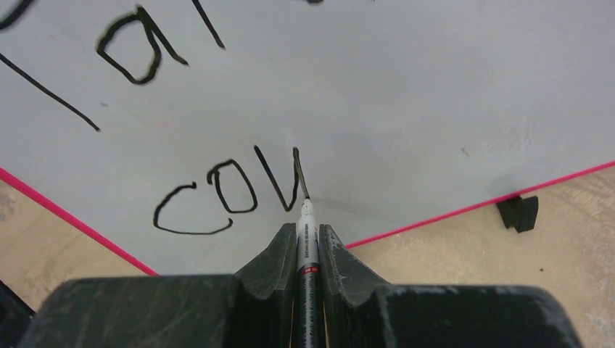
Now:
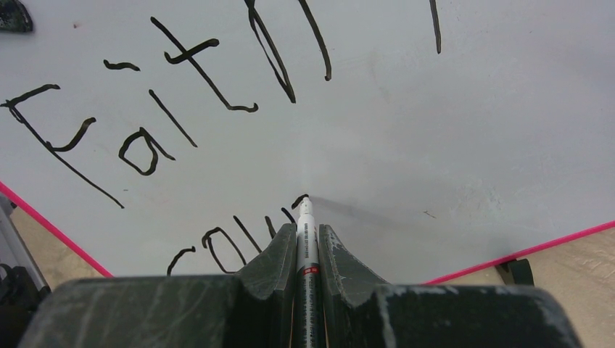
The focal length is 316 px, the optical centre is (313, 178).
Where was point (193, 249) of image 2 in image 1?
[193, 185]
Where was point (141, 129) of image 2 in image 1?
[141, 10]
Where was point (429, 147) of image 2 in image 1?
[496, 77]
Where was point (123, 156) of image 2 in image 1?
[104, 51]
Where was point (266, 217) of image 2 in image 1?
[294, 149]
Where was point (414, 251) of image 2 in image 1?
[436, 187]
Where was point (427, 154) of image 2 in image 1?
[491, 84]
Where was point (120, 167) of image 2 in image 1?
[96, 67]
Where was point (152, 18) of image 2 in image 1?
out of view
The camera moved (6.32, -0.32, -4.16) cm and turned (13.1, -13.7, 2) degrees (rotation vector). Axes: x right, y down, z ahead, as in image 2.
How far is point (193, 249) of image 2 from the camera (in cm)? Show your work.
In image 1: (193, 185)
Lens distortion: small
Without the rotation = (193, 185) rotated by (-13.1, 13.7, -2) degrees = (273, 259)
Parallax in x = 273 − 193 = 80 px
Pixels from centre = 273 − 313 = -40 px
Depth = (focal length × move right − pixels from centre × move ahead) ÷ parallax = (316 × 6.32 − (-40) × (-4.16)) ÷ 80 = (1997.12 − 166.4) ÷ 80 = 1830.72 ÷ 80 = 22.9 cm
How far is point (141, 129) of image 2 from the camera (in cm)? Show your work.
In image 1: (141, 10)
Lens distortion: small
Without the rotation = (141, 10) rotated by (-13.1, 13.7, -2) degrees = (235, 108)
Parallax in x = 235 − 141 = 94 px
Pixels from centre = 235 − 313 = -78 px
Depth = (focal length × move right − pixels from centre × move ahead) ÷ parallax = (316 × 6.32 − (-78) × (-4.16)) ÷ 94 = (1997.12 − 324.48) ÷ 94 = 1672.64 ÷ 94 = 17.8 cm
